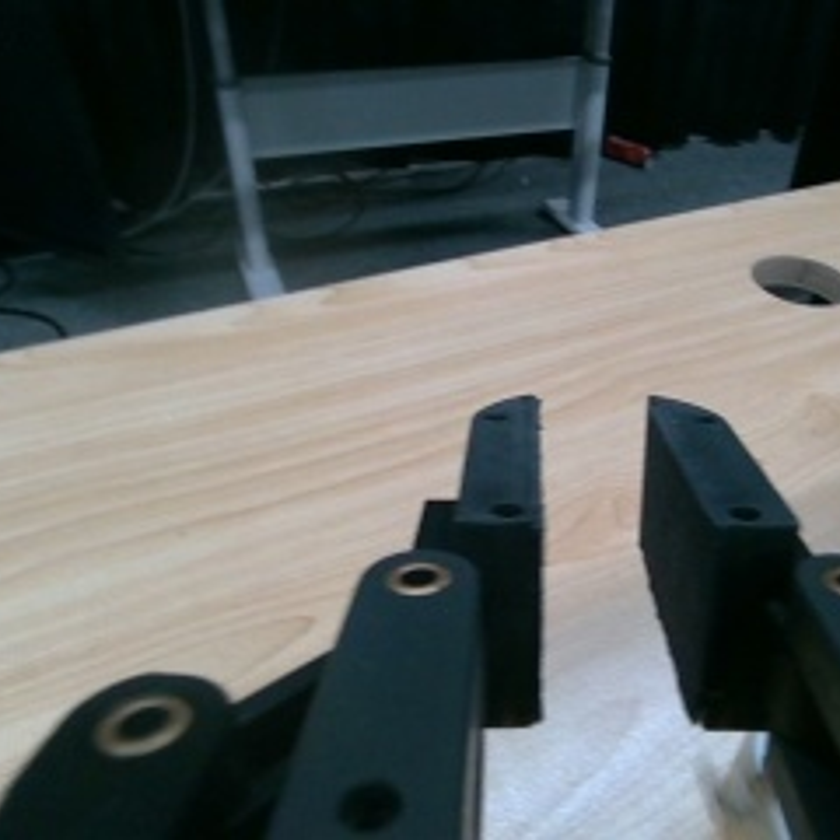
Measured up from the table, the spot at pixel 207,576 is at 0 mm.
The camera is 185 mm above the table.
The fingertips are 107 mm off the table.
